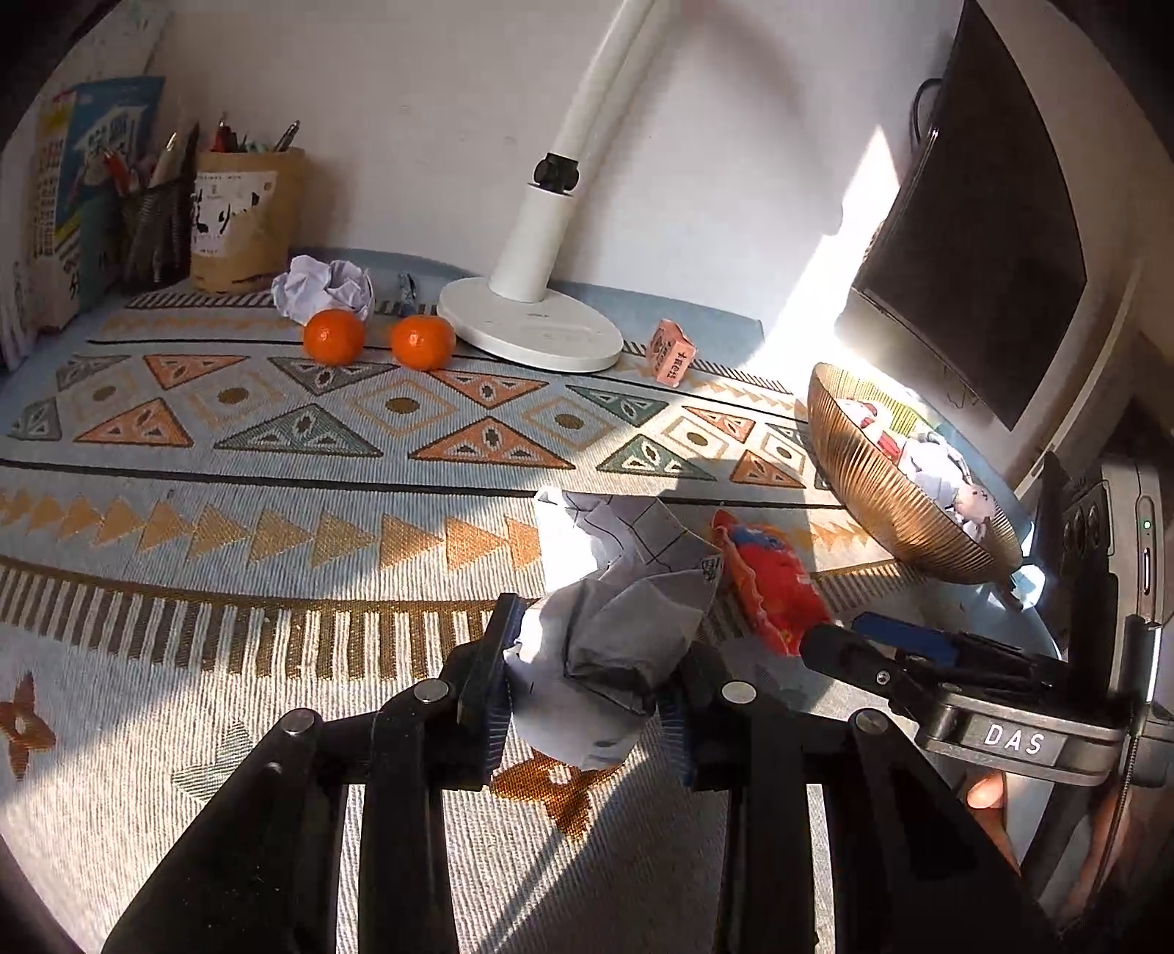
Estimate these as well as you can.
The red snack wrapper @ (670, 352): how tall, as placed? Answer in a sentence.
It stands 0.04 m high.
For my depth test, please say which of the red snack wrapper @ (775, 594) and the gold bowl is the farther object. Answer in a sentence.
The more distant is the gold bowl.
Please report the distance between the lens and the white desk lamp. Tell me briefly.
Depth: 0.33 m.
